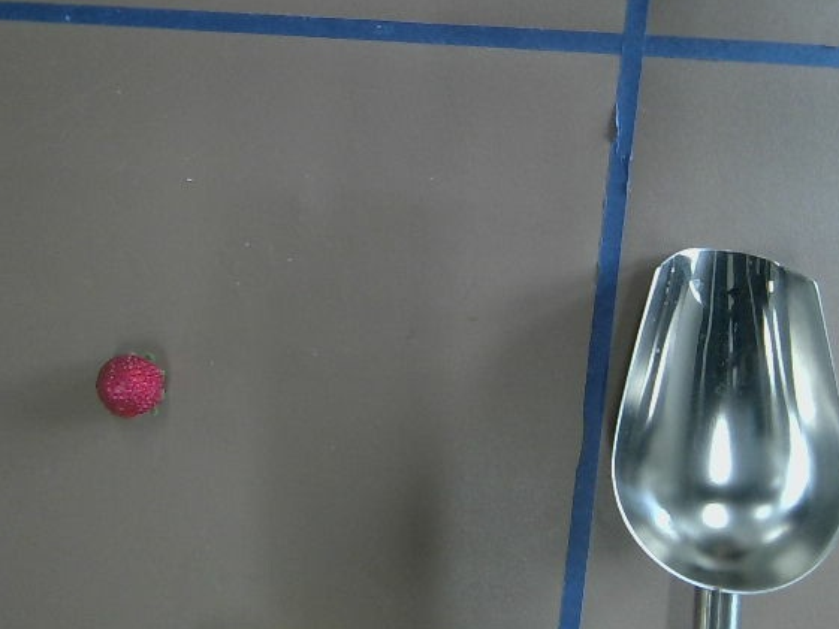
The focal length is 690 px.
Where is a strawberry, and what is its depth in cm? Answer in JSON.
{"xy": [129, 383], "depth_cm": 33.6}
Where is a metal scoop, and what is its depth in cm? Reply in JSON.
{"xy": [730, 460], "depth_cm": 30.3}
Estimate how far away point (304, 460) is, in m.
0.35
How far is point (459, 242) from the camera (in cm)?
33.9
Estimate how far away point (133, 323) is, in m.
0.36
